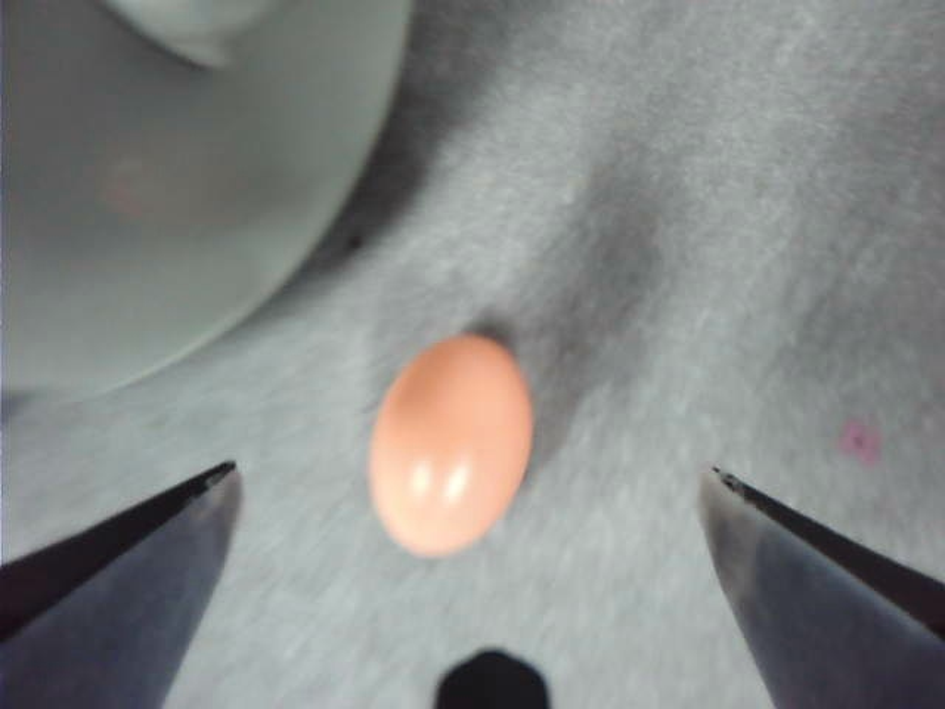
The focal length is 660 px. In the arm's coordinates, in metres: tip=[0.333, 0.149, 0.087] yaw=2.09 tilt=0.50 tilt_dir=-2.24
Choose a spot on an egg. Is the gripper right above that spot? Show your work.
Egg: pixel (451, 442)
Going straight down, the gripper lands at: (513, 465)
Offset right in the picture ~ -0.015 m
Offset up in the picture ~ 0.006 m
Picture right, in the arm's axes = (cos(yaw), sin(yaw)) = (cos(2.09), sin(2.09)) = (-0.496, 0.868)
Picture up, in the arm's axes = (-sin(yaw), cos(yaw)) = (-0.868, -0.496)
Move = offset right * picture right + offset up * picture up = -0.015 * (-0.496, 0.868) + 0.006 * (-0.868, -0.496) = (0.002, -0.016) m
Target = tip + move = (0.333, 0.149) + (0.002, -0.016) = (0.335, 0.133) m
Distance to move = sqrt(0.002**2 + (-0.016)**2) = 0.016 m
Lined up (within 0.02 m)? 0.016 < 0.02, so yes
